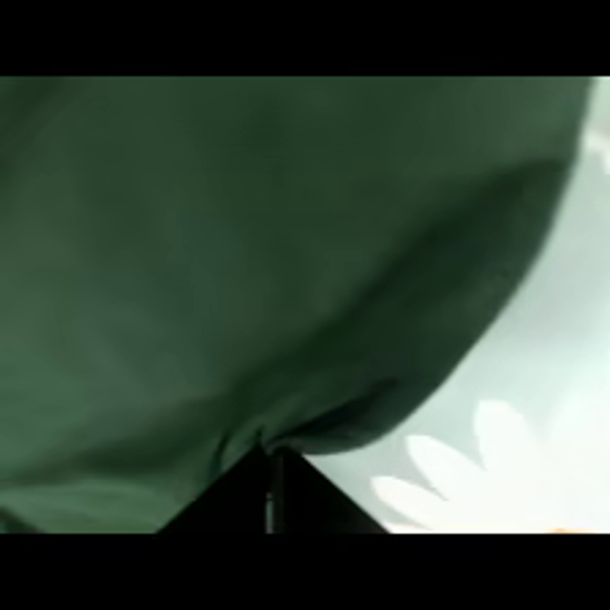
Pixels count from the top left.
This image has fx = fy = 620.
The spot at 502,347 appears at a camera distance of 0.163 m.
The distance between the lens and the spot at 189,507 is 0.144 m.
The z-distance from the camera to the spot at 554,486 is 0.182 m.
The camera is separated from the spot at 480,467 by 0.188 m.
From the lens, the spot at 526,428 is about 0.174 m away.
As the crow flies, the spot at 526,428 to the spot at 189,507 is 0.096 m.
